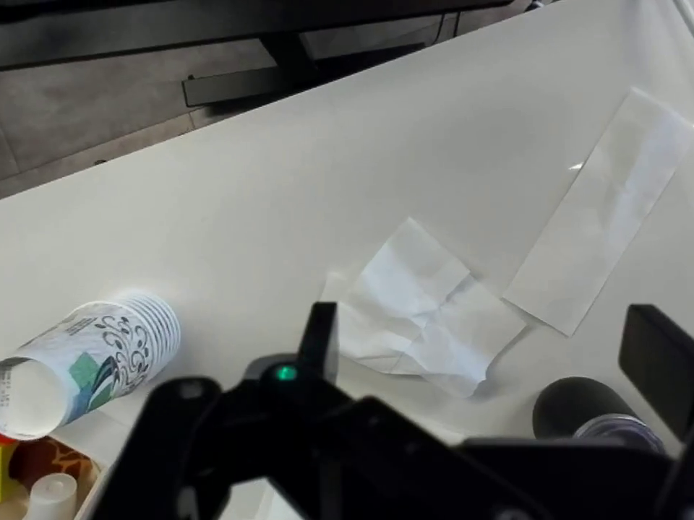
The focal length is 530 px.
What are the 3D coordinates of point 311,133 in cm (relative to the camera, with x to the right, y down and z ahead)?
(-3.3, -12.0, 50.6)

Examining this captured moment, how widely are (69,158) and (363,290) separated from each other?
1.070 meters

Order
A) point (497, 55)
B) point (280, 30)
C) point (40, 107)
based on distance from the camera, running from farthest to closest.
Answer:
point (40, 107)
point (280, 30)
point (497, 55)

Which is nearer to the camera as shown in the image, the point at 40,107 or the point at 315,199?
the point at 315,199

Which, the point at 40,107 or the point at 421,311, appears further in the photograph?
the point at 40,107

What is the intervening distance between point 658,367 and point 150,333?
1.412 ft

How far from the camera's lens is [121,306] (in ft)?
1.585

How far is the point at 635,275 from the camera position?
20.20 inches

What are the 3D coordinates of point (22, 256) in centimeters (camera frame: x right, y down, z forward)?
(-31.4, -0.3, 53.5)

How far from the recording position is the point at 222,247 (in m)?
0.525

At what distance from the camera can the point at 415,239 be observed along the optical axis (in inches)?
20.34

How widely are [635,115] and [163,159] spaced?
451 mm

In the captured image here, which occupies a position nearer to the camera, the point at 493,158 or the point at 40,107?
the point at 493,158

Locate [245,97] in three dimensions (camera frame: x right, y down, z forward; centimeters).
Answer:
(-23.2, -37.4, 123.3)

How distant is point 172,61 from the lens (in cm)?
126.5

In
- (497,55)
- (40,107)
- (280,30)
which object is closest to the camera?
(497,55)

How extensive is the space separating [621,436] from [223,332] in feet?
1.220

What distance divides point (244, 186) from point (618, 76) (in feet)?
1.209

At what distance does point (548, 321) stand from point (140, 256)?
40.8cm

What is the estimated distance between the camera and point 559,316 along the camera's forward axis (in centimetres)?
52.1

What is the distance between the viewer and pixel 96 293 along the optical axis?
0.538 metres

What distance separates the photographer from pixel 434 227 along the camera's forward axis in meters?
0.515

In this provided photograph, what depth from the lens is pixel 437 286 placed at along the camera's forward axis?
521mm
